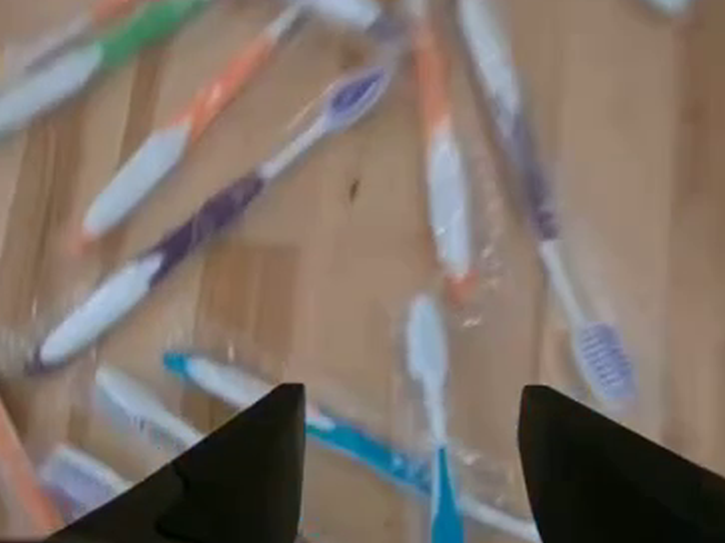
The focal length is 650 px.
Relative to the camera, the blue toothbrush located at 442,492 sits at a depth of 226 millimetres.
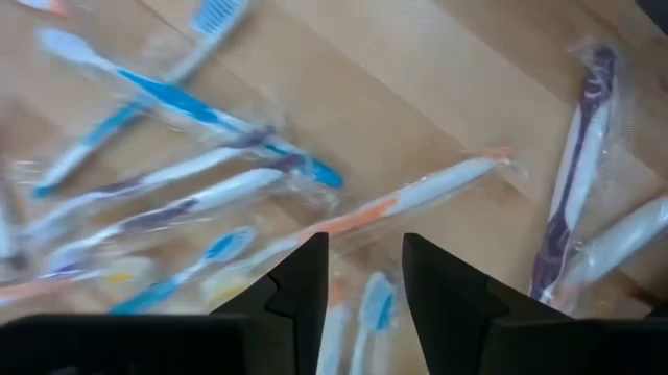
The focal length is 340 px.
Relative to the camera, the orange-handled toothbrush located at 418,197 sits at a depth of 176 millimetres.
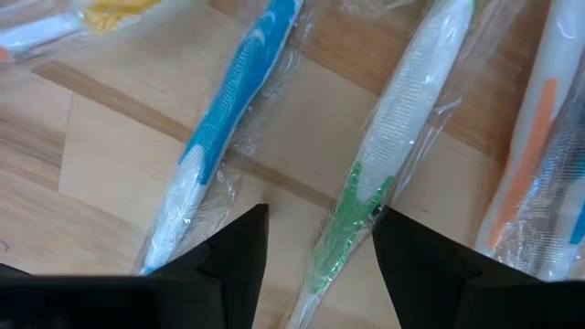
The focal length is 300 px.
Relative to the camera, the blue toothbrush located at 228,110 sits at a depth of 85 millimetres.
